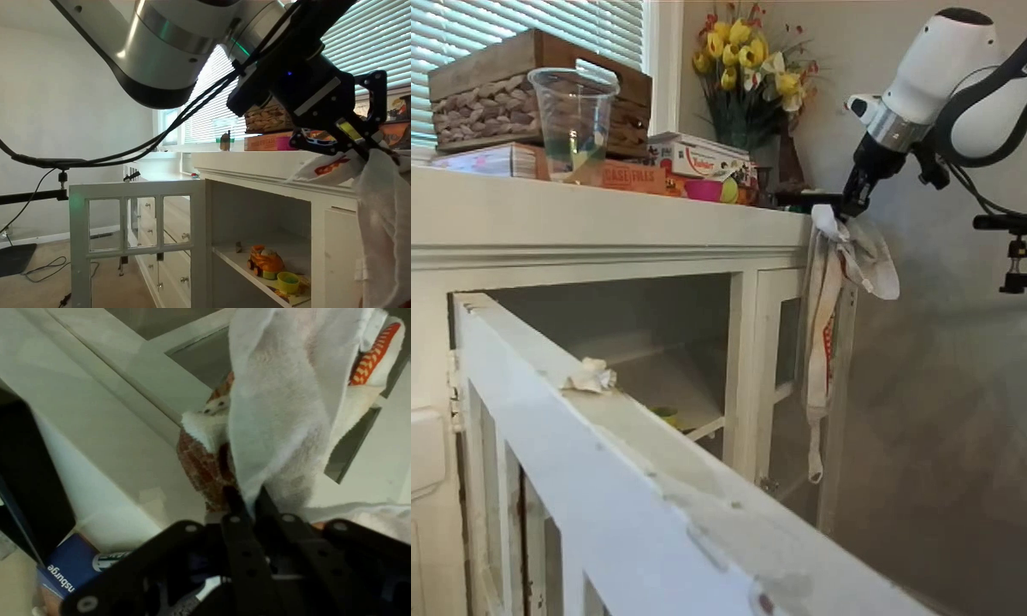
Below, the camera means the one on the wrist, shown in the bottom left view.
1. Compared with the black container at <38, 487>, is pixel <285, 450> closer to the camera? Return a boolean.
True
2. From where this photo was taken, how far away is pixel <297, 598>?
I'd say 8.9cm.
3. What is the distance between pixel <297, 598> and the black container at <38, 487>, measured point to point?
approx 23.9cm
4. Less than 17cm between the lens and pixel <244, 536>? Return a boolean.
True
